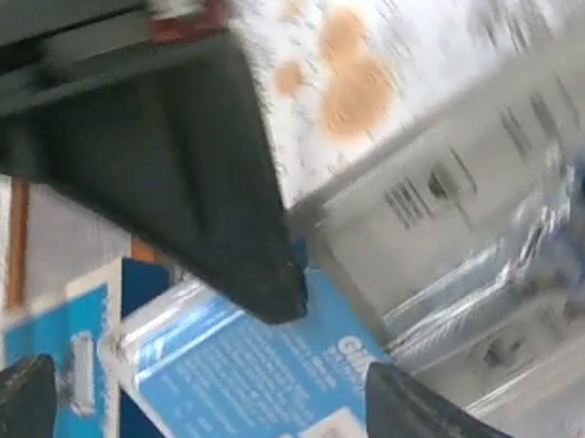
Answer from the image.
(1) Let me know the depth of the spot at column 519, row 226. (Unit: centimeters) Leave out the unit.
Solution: 22.7
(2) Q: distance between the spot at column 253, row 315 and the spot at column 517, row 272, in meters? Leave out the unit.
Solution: 0.081
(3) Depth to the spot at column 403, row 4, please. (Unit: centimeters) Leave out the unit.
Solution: 40.5
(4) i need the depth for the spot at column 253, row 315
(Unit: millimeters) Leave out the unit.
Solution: 213
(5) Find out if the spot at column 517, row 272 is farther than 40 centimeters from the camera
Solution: no
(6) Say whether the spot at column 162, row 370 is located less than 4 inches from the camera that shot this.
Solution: no
